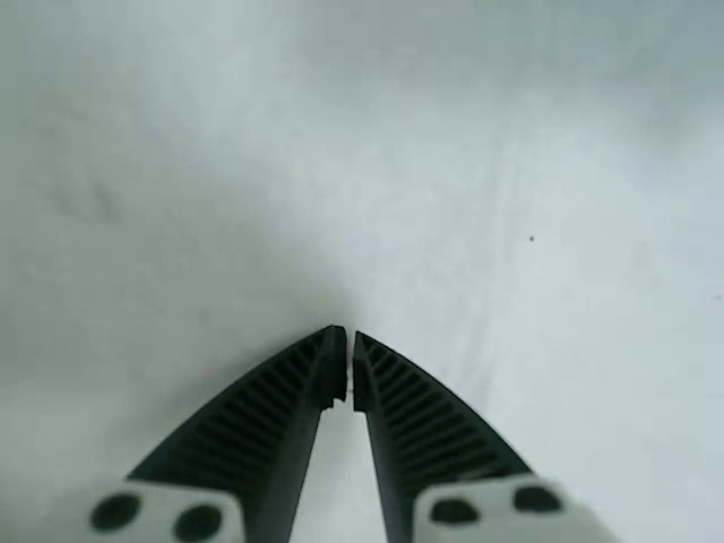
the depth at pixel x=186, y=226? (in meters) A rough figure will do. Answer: 0.11
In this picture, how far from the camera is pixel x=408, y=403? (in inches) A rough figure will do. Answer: 4
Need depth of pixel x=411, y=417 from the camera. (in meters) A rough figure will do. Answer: 0.10
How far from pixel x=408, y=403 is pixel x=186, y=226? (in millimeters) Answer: 62
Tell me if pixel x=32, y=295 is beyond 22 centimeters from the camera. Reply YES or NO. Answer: NO
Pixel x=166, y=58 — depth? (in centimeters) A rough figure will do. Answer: 11
